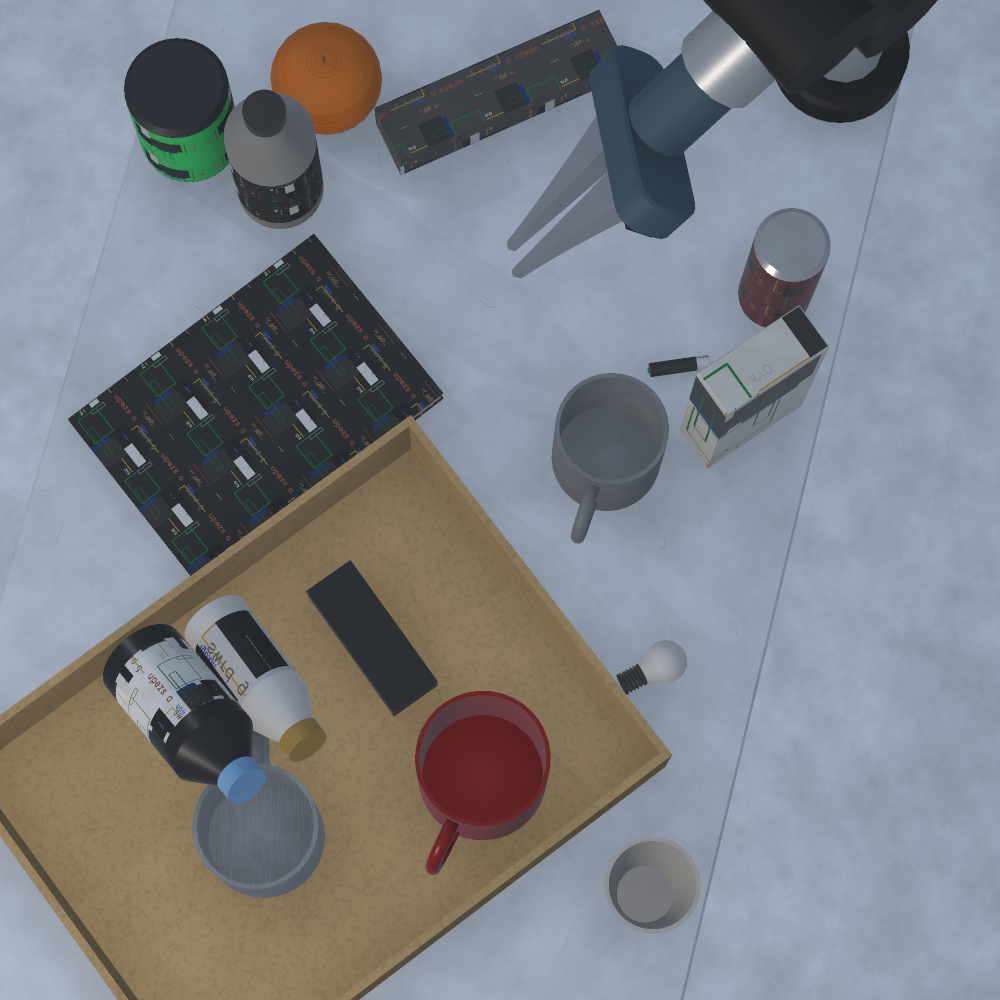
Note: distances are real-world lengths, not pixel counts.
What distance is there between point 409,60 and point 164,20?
727mm

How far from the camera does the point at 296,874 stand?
196.3 centimetres

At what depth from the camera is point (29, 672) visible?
2.074m

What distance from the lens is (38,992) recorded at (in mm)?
2029

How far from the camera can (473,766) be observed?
2.056m

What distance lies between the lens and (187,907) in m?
2.039

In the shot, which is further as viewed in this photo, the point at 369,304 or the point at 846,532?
the point at 846,532

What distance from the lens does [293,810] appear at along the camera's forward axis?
80.68 inches

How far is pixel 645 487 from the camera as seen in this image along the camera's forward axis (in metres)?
2.068

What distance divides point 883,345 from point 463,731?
0.872 m

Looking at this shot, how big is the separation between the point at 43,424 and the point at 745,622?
3.008ft

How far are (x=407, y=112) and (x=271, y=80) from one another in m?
0.102

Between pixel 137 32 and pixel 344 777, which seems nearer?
pixel 344 777

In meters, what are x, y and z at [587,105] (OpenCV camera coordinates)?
(0.065, -0.294, 2.164)

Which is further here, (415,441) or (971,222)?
(971,222)

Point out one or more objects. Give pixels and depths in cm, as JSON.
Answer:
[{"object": "book", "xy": [254, 404], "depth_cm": 209.8}, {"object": "bottle", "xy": [274, 159], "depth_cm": 201.2}]

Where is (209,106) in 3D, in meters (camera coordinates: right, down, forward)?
(-0.205, -0.278, 2.046)

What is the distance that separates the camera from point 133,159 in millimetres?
2152
